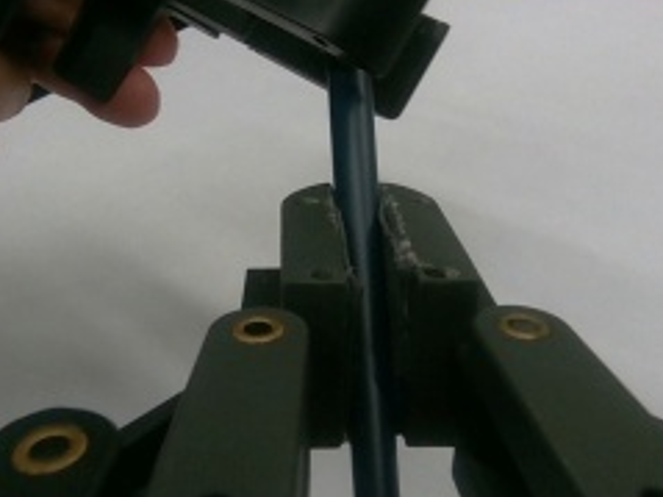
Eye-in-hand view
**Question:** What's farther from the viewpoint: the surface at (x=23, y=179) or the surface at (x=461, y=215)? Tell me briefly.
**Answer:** The surface at (x=23, y=179), by depth.

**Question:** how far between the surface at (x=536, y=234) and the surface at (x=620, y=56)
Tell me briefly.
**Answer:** About 7 in, straight-line.

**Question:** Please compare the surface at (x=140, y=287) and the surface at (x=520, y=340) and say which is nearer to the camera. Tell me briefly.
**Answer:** Looks like the surface at (x=520, y=340).

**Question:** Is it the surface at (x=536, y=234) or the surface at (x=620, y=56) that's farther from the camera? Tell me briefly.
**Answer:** Probably the surface at (x=620, y=56).

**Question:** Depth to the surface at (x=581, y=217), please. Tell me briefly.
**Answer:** Looks like 9 in.

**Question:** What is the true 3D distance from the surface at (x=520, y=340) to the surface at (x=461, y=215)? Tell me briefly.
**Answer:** Roughly 7 in in a straight line.

